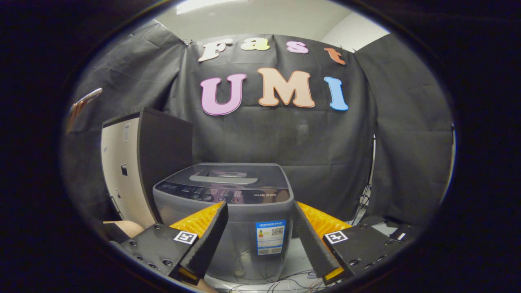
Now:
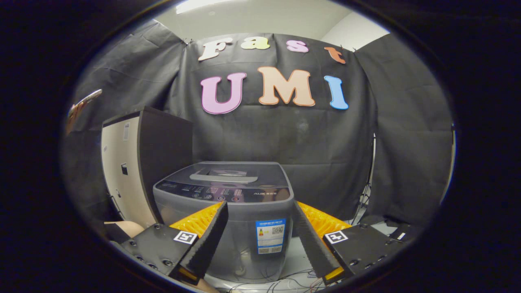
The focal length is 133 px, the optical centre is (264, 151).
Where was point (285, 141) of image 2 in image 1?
[285, 140]
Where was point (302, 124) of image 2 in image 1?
[302, 125]
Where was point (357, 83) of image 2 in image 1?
[356, 84]
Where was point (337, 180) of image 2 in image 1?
[338, 181]
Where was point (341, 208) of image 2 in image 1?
[341, 209]
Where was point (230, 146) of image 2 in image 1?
[228, 144]
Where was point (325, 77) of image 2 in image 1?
[324, 78]
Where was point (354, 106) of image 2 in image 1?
[354, 107]
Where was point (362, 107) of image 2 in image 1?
[362, 108]
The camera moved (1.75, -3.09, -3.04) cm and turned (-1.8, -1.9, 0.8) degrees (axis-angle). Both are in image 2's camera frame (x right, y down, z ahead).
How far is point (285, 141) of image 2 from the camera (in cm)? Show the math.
Same point in image 1: (285, 140)
Lens distortion: small
Corrected for the turn = (285, 140) rotated by (1.8, 1.9, -0.8) degrees = (289, 135)
Disparity in y = 135 - 141 = -6 px, too small to triangulate
Depth ≈ 71.9 cm
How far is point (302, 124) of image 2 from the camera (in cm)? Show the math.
Same point in image 1: (302, 125)
Lens distortion: too large to triangulate
Depth ≈ 70.9 cm
